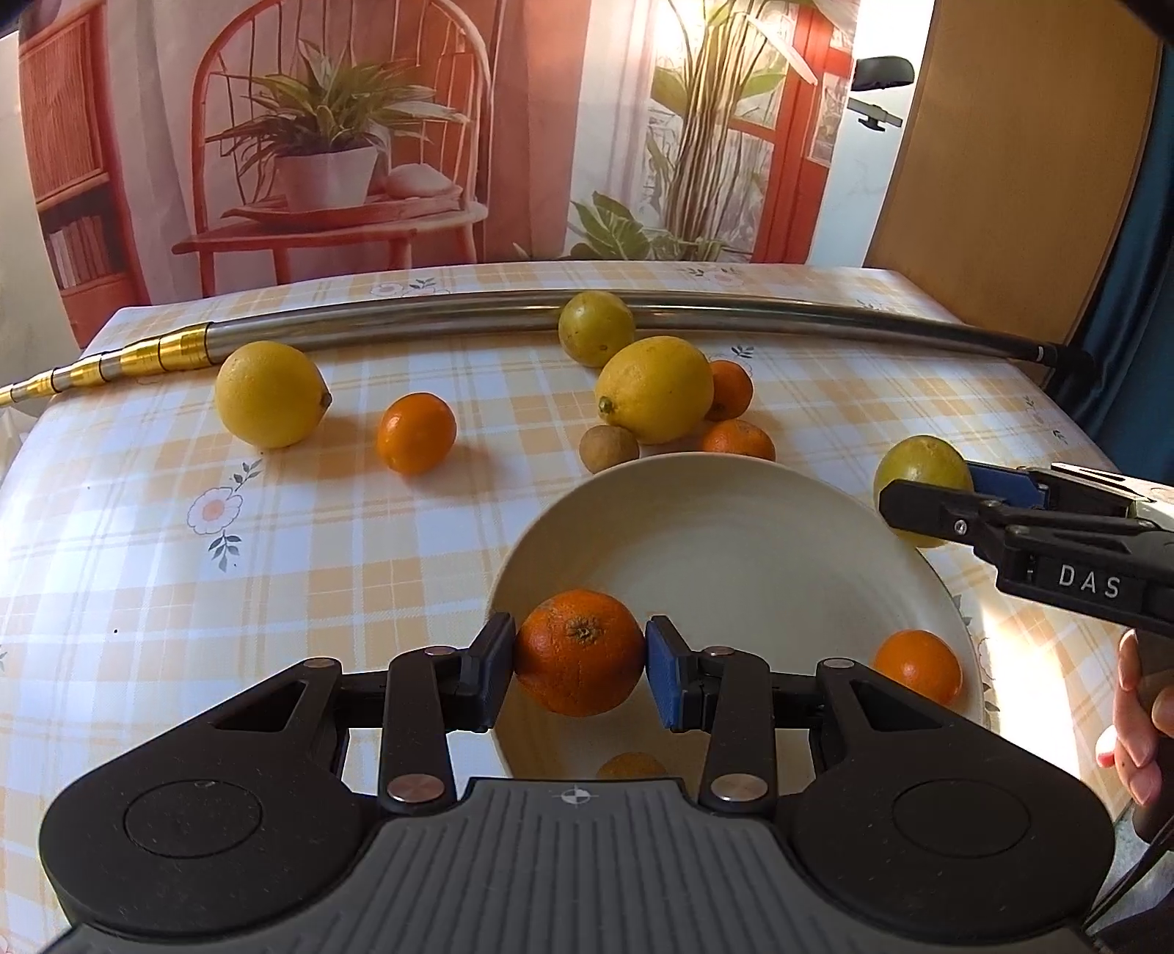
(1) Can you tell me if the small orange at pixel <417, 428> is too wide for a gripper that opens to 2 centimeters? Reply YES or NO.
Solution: YES
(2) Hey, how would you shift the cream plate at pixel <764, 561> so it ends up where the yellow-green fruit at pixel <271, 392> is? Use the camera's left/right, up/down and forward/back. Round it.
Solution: 23 centimeters left / 8 centimeters up / 0 centimeters back
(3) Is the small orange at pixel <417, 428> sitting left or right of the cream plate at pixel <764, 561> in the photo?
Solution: left
